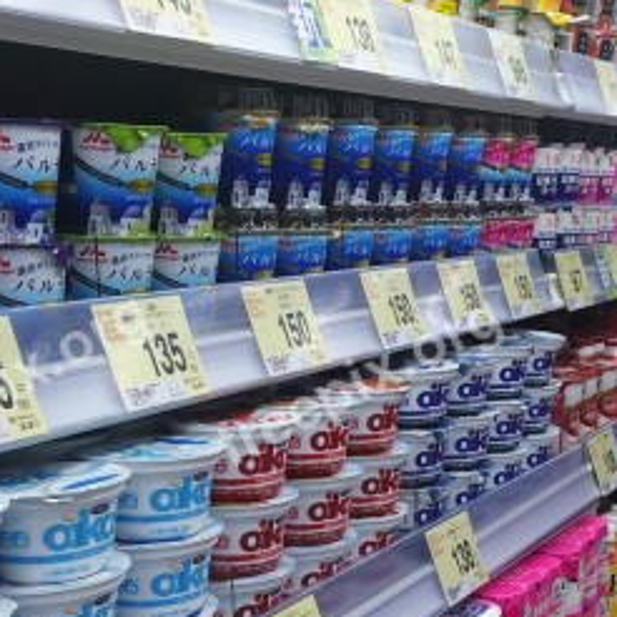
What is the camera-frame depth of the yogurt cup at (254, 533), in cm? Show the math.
Edge pixels: (292, 489), (211, 578)
Physical span parallel to the image plane ≈ 11.4 cm
Span in the image = √((292 − 211)² + (578 − 489)²) = 120 px
Focal length ≈ 1260 px
Depth = focal length × physical span ÷ span in the image = 1260 × 11.4 ÷ 120 = 119.7 cm
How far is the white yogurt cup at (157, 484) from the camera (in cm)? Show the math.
Edge pixels: (105, 455), (221, 455)
Physical span parallel to the image plane ≈ 9.7 cm
Span in the image = 221 − 105 = 116 px
Depth = focal length × physical span ÷ span in the image = 1260 × 9.7 ÷ 116 = 105.4 cm
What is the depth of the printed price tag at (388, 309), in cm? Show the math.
Edge pixels: (381, 268), (407, 348)
Physical span parallel to the image plane ≈ 9.4 cm
Span in the image = √((407 − 381)² + (348 − 268)²) = 84 px
Depth = focal length × physical span ÷ span in the image = 1260 × 9.4 ÷ 84 = 141.0 cm
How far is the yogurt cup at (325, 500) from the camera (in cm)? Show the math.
Edge pixels: (348, 463), (287, 545)
Physical span parallel to the image plane ≈ 10.7 cm
Span in the image = √((348 − 287)² + (545 − 463)²) = 102 px
Depth = focal length × physical span ÷ span in the image = 1260 × 10.7 ÷ 102 = 132.2 cm
